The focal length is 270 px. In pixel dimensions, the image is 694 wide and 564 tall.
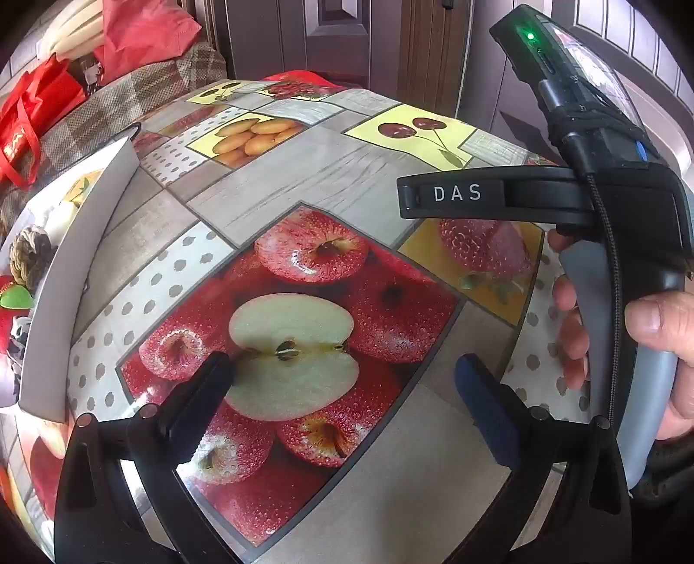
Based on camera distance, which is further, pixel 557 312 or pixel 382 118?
pixel 382 118

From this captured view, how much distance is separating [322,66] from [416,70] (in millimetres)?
304

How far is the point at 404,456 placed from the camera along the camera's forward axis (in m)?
0.087

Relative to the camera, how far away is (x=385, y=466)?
85mm

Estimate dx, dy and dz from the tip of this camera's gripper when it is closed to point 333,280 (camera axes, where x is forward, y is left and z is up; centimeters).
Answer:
(0.2, 0.4, 3.7)

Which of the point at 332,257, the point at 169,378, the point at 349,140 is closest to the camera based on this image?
the point at 169,378

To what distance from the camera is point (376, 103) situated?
10.79 inches

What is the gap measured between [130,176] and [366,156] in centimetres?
24.6

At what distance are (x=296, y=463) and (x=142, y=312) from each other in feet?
0.390

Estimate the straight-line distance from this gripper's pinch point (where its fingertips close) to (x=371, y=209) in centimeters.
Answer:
9.0

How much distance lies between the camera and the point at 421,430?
0.302 feet

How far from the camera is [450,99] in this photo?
1.190 feet

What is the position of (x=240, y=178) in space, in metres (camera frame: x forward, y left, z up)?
(0.192, 0.081, 0.085)

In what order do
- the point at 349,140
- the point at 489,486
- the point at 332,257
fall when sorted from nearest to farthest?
the point at 489,486 < the point at 332,257 < the point at 349,140

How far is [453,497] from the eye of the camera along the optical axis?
75 mm

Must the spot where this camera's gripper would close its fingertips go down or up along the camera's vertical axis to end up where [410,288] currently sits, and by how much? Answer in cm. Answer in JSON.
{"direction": "up", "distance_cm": 3.3}

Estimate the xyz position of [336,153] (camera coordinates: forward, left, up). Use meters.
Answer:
(0.205, 0.005, 0.110)

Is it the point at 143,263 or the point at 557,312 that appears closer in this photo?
the point at 557,312

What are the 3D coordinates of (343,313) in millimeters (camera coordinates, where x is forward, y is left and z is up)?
(123, -1, -13)

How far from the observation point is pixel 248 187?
0.184 m

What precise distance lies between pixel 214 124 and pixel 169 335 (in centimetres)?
28.9

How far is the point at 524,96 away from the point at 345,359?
549 mm

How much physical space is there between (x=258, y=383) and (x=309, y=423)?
2.7 centimetres

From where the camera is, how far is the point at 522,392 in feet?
0.315

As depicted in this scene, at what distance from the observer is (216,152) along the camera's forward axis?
0.223 m

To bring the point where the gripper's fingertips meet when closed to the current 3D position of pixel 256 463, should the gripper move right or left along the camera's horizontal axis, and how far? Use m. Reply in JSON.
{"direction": "left", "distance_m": 0.033}

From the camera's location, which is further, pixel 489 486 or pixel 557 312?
pixel 557 312
